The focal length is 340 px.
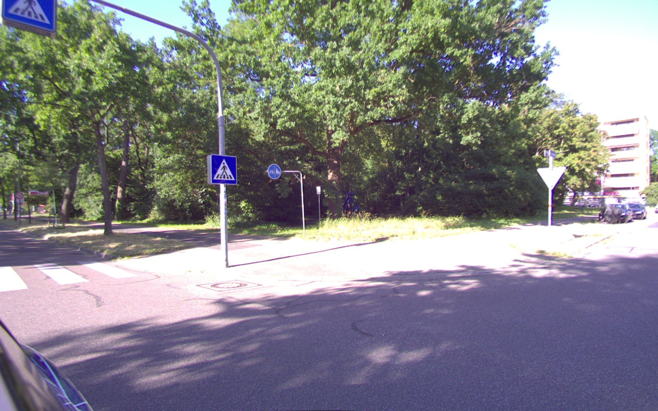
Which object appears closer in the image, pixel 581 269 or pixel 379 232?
pixel 581 269

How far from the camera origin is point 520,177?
87.3 feet

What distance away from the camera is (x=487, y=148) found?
32.2 meters

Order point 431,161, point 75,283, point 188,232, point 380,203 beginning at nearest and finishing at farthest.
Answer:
point 75,283 → point 188,232 → point 431,161 → point 380,203

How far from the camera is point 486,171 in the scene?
27.8m

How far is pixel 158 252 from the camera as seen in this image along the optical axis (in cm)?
1217

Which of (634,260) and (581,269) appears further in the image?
(634,260)

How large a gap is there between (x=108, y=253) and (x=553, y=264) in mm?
13868

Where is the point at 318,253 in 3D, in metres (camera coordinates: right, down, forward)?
(-0.17, 1.57, 11.22)

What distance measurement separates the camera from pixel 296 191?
25.1 meters

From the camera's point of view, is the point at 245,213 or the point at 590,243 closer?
the point at 590,243

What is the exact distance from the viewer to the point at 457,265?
888 cm

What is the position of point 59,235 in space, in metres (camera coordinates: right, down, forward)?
(-15.11, 1.75, 19.53)

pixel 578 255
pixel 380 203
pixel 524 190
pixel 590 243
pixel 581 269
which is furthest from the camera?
pixel 380 203

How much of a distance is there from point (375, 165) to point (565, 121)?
20.9 metres

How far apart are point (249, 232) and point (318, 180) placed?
6.34 m

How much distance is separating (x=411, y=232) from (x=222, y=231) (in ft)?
37.0

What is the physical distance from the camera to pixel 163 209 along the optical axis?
28.0 m

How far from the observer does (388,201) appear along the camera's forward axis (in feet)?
140

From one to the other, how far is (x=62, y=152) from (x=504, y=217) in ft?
115

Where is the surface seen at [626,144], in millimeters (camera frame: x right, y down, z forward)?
(64924, -12576, 73449)

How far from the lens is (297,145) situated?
920 inches

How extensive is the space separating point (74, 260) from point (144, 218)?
85.2ft
